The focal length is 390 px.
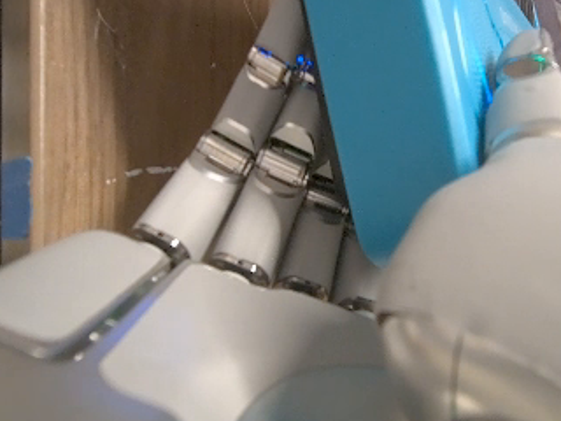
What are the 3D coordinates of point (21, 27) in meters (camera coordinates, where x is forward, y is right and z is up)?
(0.154, -0.083, 0.057)

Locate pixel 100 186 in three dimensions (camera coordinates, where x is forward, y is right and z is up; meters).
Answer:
(0.162, -0.063, 0.008)

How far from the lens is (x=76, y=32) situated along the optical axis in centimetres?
15.7

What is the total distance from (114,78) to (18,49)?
1.10 inches

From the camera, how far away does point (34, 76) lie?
0.150m

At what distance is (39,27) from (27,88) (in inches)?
0.76

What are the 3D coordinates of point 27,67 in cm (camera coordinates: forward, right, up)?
(15.1, -8.0, 4.4)

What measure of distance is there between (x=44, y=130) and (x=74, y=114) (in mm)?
11

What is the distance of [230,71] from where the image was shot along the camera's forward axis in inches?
8.21

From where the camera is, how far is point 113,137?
0.165m

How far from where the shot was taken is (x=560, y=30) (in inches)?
23.30

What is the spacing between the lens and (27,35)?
15.1 cm

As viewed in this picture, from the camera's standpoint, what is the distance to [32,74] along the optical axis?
5.89 inches

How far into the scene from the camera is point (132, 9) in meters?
0.172

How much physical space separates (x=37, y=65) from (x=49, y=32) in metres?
0.012

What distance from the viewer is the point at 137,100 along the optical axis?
0.566ft
